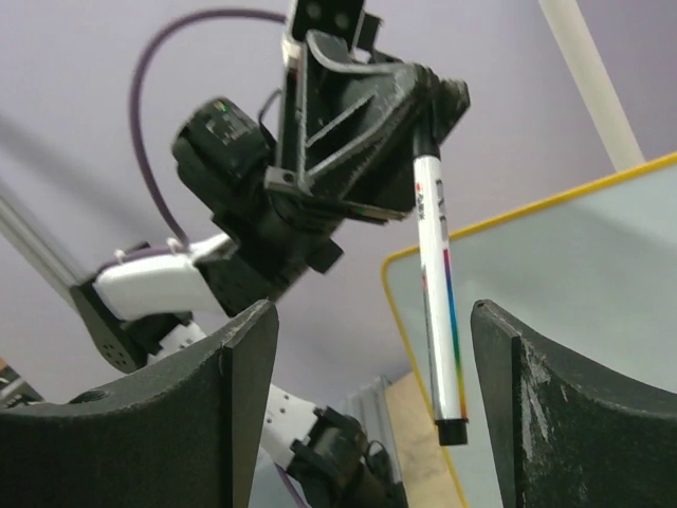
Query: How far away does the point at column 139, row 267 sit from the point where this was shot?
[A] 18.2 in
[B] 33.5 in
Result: [A]
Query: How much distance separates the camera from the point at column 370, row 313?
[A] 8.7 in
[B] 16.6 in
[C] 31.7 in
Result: [C]
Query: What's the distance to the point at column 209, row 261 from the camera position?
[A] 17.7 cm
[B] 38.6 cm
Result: [B]
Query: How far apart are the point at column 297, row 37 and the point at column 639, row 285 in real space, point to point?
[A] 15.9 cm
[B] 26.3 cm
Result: [B]
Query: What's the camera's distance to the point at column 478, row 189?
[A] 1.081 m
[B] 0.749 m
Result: [B]
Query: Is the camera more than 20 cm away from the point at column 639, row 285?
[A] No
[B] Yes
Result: [B]
